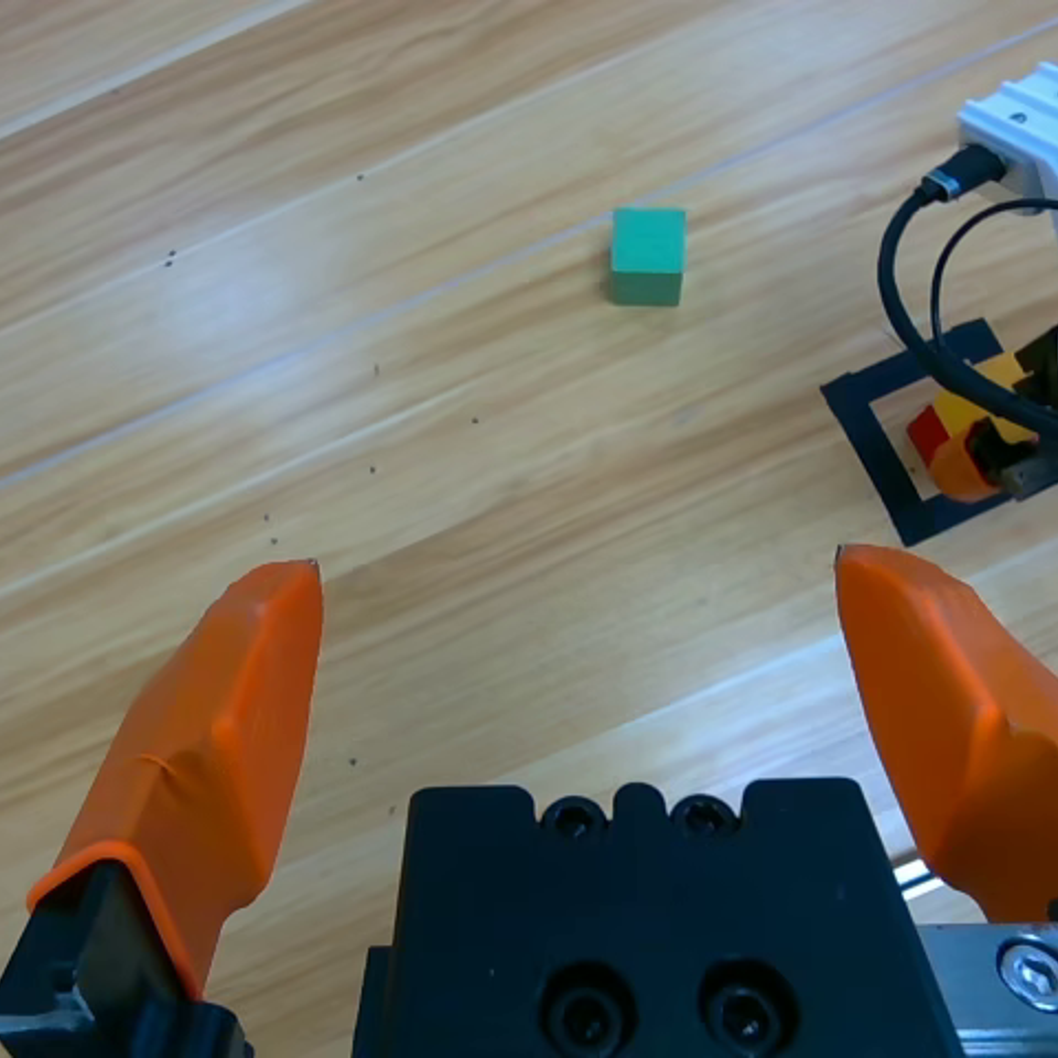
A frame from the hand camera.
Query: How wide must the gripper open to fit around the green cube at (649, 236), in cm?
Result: Around 4.0 cm across.
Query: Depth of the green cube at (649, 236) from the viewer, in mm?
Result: About 483 mm from the camera.
